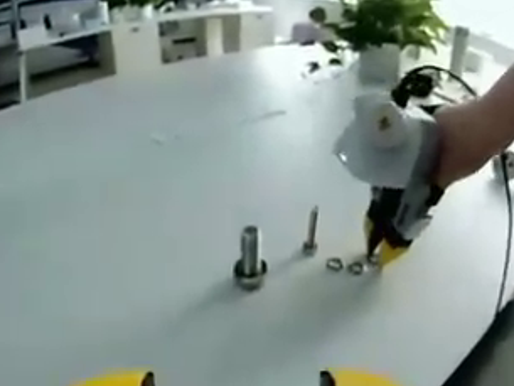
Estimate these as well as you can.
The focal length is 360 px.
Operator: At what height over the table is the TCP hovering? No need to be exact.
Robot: About 17 centimeters
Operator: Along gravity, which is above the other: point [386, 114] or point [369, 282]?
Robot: Point [386, 114]
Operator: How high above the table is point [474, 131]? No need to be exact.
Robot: About 19 centimeters
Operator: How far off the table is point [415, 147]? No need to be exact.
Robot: About 17 centimeters
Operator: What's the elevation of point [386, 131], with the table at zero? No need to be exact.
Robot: About 18 centimeters
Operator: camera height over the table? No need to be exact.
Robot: About 29 centimeters
